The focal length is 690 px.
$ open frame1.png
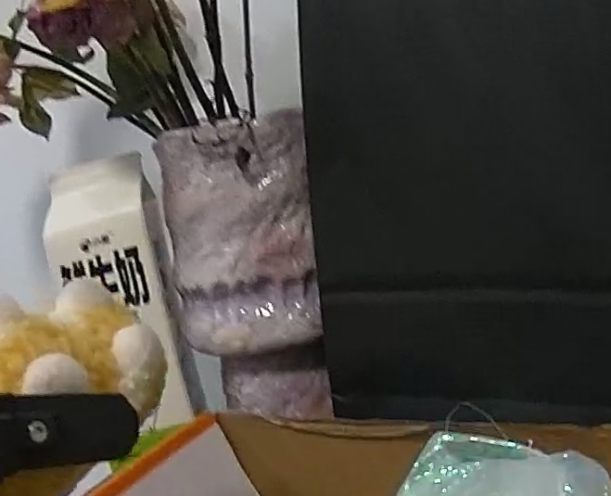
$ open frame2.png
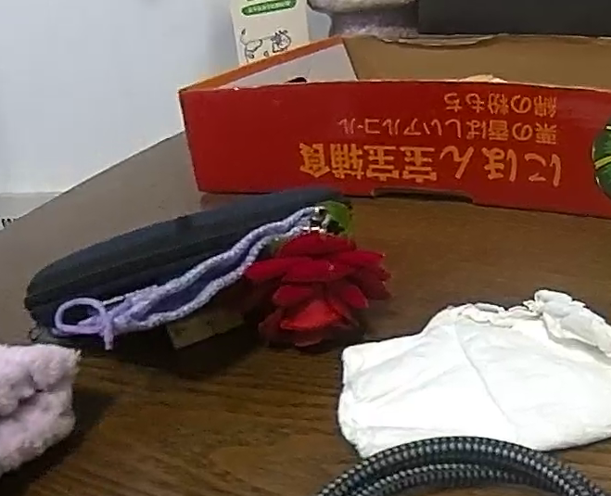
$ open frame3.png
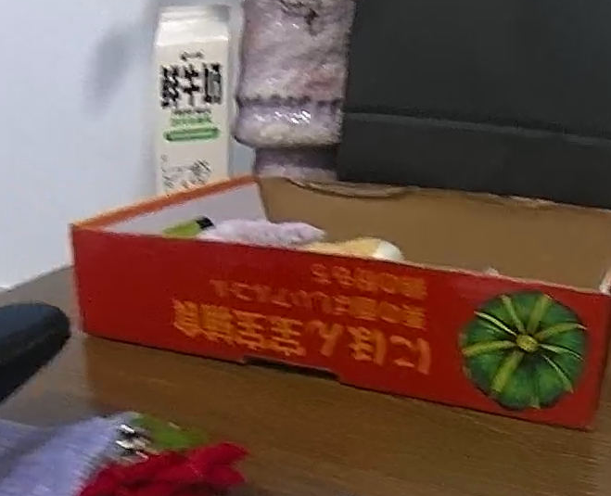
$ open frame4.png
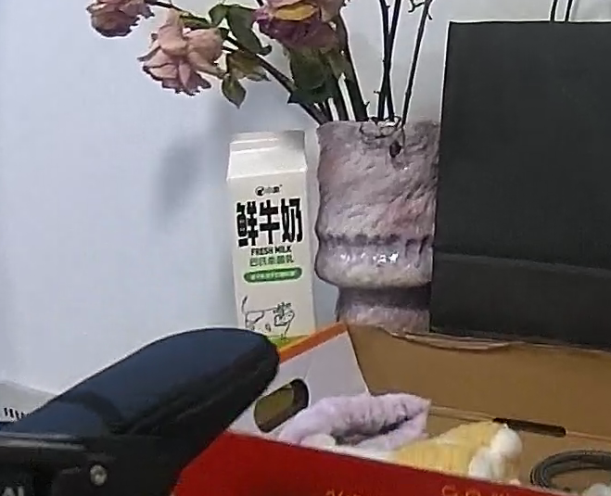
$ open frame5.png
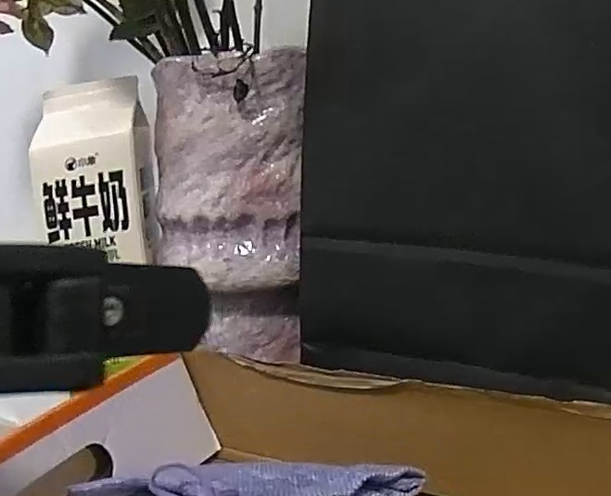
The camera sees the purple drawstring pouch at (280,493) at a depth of 22 centimetres.
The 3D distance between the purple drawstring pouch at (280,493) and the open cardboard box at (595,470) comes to 16 centimetres.
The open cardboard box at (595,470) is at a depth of 28 centimetres.
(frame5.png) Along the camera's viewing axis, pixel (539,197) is 33 centimetres out.
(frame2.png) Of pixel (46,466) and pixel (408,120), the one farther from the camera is pixel (408,120).
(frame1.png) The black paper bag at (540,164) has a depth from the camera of 33 centimetres.
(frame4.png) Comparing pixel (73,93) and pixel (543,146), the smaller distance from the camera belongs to pixel (543,146).
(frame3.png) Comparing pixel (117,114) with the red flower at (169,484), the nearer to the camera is the red flower at (169,484).
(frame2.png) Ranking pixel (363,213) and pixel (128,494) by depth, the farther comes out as pixel (363,213).
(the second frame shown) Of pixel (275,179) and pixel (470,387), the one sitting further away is pixel (275,179).
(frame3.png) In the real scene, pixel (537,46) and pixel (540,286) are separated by 31 centimetres, point to point.
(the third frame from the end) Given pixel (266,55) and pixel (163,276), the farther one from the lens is pixel (266,55).
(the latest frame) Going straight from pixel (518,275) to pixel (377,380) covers 9 centimetres.
